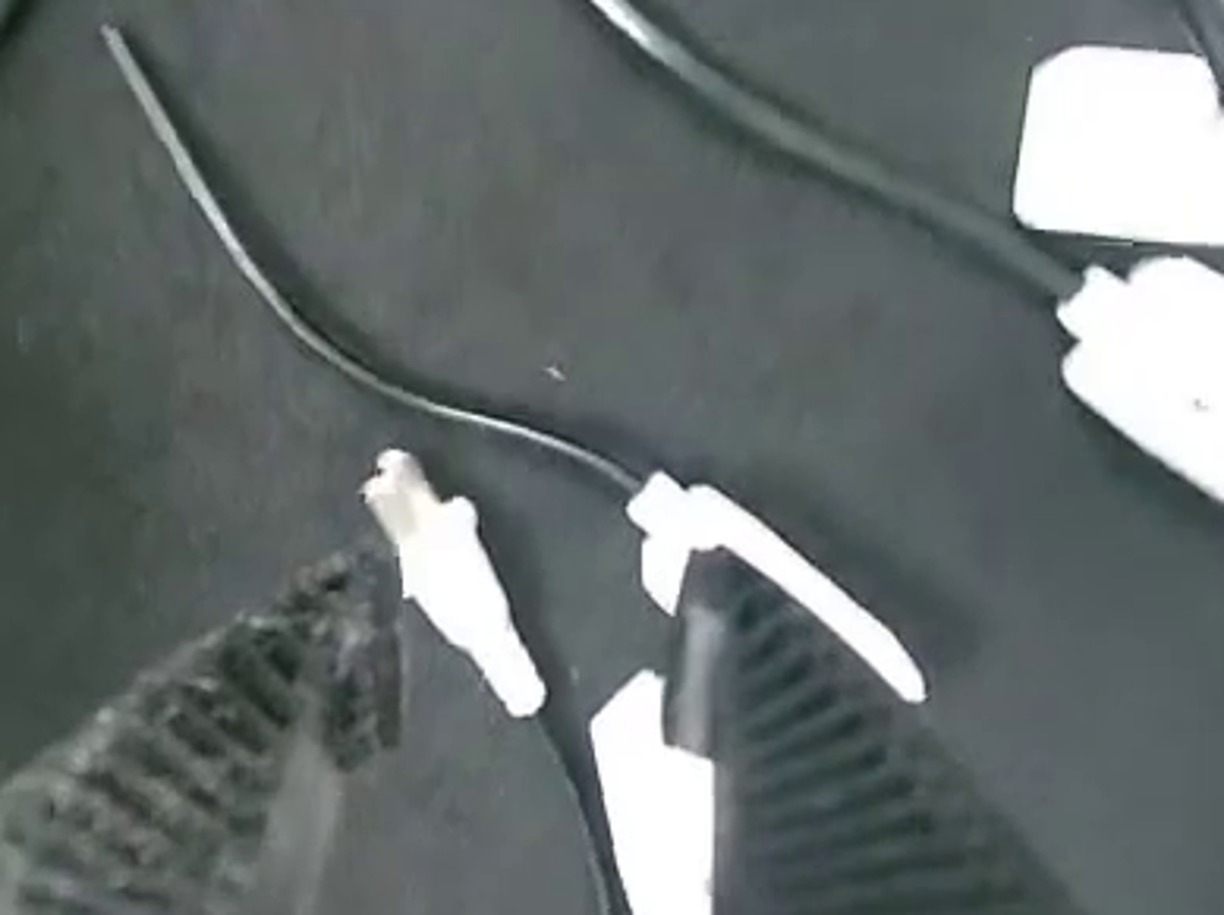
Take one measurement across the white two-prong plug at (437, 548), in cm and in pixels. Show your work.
True size ≈ 5.2 cm
Endpoints: (399, 452), (498, 700)
Apparent size = sqrt((498 - 399)^2 + (700 - 452)^2) = 267 px
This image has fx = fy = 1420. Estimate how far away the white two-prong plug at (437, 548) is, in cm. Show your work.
Distance = focal length * true size / apparent size = 1420 * 5.2 / 267 = 27.7 cm
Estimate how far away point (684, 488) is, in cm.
26.2
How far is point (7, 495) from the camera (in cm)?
26.6
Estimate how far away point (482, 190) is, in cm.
25.5
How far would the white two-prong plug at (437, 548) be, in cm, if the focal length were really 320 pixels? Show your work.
Distance = focal length * true size / apparent size = 320 * 5.2 / 267 = 6.2 cm
